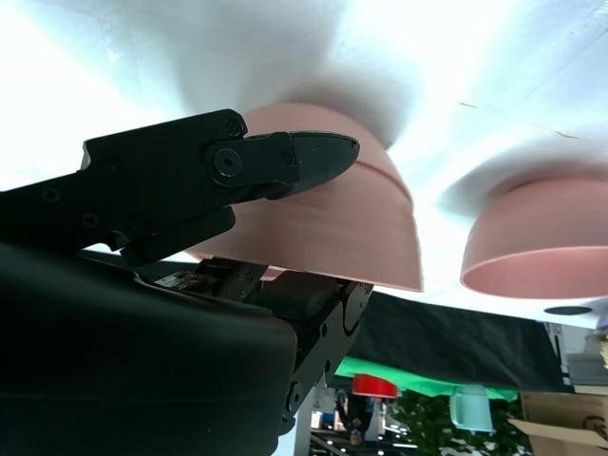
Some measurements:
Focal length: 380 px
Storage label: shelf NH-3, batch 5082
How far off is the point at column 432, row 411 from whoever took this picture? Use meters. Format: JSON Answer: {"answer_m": 3.579}
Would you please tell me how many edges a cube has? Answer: A cube has twelve edges.
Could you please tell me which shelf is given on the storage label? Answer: NH-3
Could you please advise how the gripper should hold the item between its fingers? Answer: Gently but firmly, by the rim
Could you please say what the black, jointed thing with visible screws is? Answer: A robotic gripper
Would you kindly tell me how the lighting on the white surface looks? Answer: Very bright, with overexposed patches
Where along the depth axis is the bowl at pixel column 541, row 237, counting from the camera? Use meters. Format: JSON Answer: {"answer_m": 0.197}
